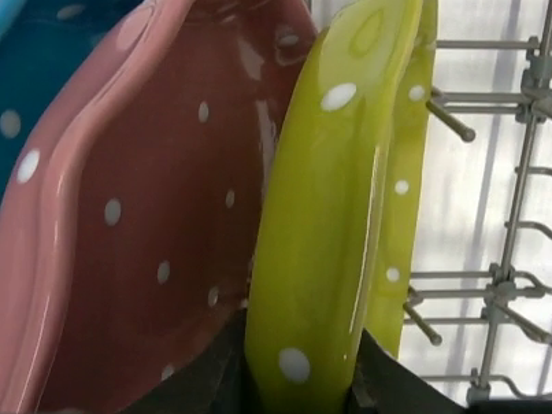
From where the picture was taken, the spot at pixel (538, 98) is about 0.246 m away.
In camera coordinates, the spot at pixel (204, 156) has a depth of 0.160 m.
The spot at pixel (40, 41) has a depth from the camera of 0.143 m.
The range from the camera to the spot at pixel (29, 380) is 0.088 m.
